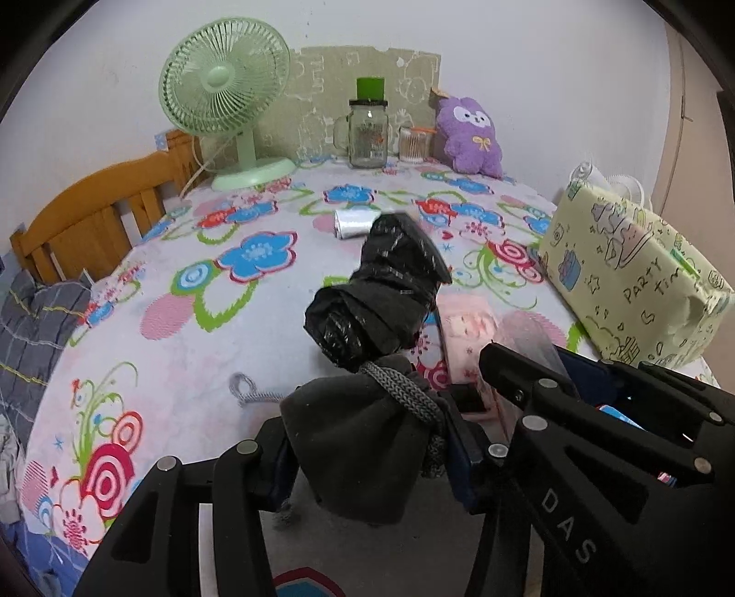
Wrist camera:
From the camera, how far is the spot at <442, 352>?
around 17.3 cm
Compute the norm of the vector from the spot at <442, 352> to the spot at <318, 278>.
around 11.6 cm
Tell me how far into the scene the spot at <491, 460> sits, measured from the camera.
around 6.6 cm
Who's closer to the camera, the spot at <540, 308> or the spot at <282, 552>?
the spot at <282, 552>
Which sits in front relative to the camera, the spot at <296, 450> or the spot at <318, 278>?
the spot at <296, 450>
